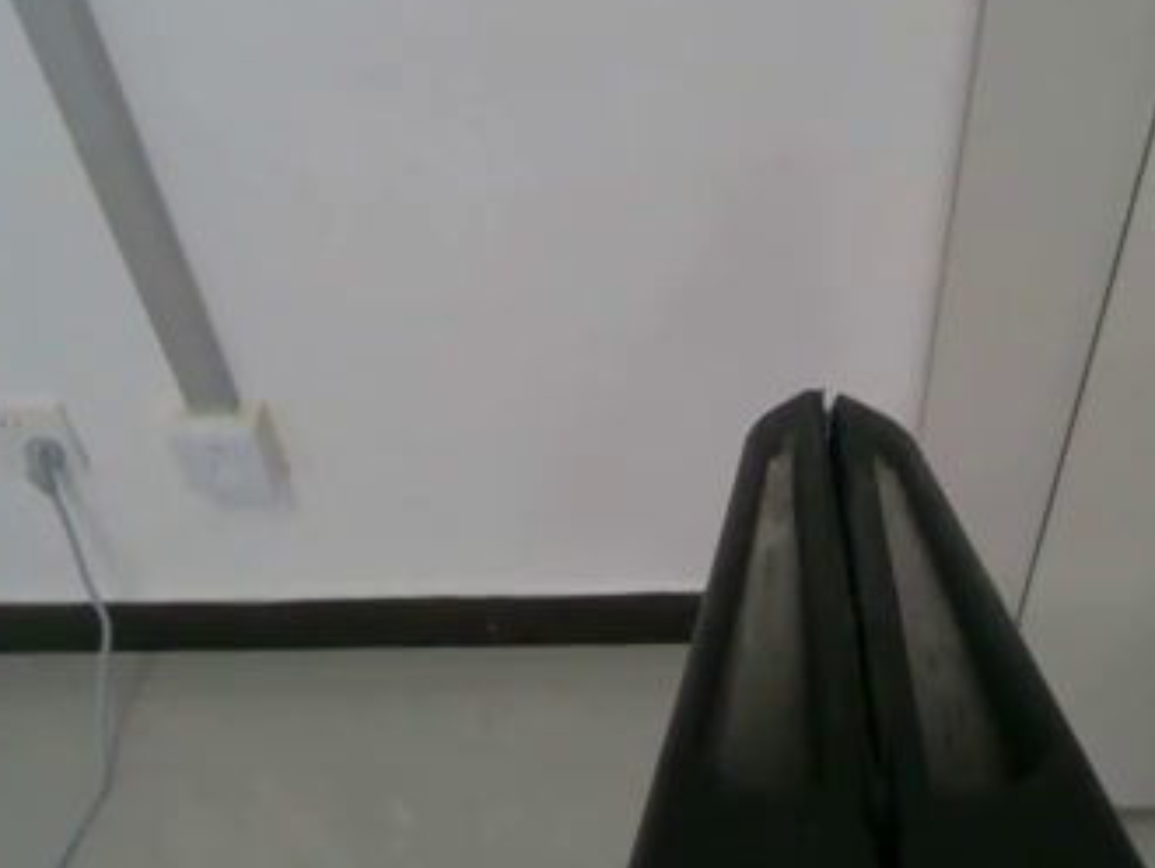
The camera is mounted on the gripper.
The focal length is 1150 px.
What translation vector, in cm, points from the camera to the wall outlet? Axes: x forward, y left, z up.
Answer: (96.0, 42.1, 3.0)
